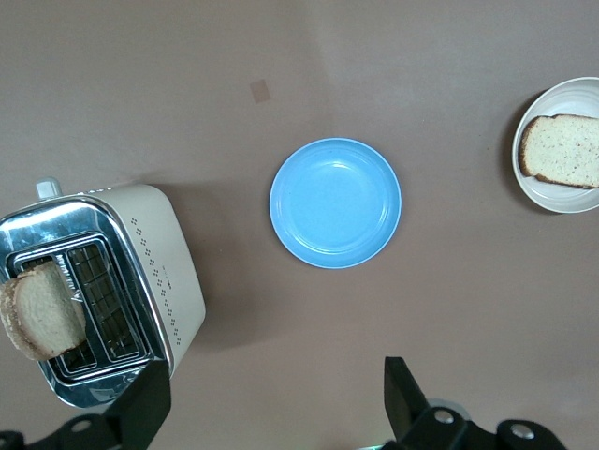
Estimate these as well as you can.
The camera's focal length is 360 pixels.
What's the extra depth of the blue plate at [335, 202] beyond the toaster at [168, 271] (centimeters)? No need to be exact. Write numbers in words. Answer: nine centimetres
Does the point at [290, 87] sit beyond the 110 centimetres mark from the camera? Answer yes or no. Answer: no
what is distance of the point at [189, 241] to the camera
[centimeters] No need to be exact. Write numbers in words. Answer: fifty-eight centimetres
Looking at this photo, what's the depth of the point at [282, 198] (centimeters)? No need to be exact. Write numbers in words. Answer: fifty-five centimetres
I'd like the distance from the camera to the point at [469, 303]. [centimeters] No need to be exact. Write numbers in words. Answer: sixty-one centimetres
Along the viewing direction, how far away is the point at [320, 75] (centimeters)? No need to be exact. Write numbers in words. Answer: fifty-three centimetres
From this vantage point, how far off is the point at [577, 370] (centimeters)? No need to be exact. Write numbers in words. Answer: sixty-four centimetres
